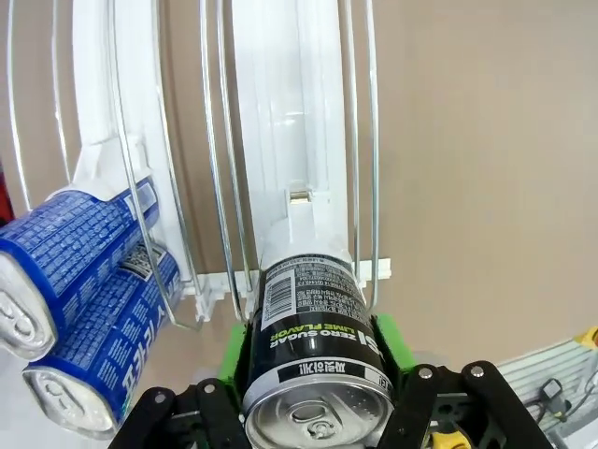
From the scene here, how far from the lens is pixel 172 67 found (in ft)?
0.606

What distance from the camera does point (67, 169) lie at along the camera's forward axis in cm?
20.3

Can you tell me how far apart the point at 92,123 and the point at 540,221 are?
36.3 centimetres

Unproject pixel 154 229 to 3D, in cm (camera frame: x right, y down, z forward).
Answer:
(-10.5, -0.8, 22.0)

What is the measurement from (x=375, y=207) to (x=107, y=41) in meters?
0.219

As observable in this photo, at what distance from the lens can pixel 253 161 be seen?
209mm

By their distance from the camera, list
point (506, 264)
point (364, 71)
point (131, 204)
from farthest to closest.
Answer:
point (506, 264), point (364, 71), point (131, 204)

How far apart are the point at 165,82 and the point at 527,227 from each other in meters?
0.302

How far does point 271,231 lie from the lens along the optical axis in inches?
8.44

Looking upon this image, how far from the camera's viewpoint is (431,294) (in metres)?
0.267

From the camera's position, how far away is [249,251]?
0.238 m

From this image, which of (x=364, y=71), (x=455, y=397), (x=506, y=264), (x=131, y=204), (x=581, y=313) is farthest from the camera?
(x=581, y=313)

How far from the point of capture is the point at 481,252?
0.836 ft

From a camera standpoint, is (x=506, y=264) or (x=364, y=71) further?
(x=506, y=264)

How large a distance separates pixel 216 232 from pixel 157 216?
4.3cm

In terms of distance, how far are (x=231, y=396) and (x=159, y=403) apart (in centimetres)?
2.3

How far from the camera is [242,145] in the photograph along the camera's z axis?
0.208 meters

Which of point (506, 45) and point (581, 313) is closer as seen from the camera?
point (506, 45)

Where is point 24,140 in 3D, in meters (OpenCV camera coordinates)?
(-0.220, -0.079, 0.191)

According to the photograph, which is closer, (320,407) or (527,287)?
(320,407)

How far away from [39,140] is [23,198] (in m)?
0.054

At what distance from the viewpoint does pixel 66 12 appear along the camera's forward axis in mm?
156

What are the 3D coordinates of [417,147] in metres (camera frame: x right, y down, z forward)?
(0.077, -0.065, 0.218)
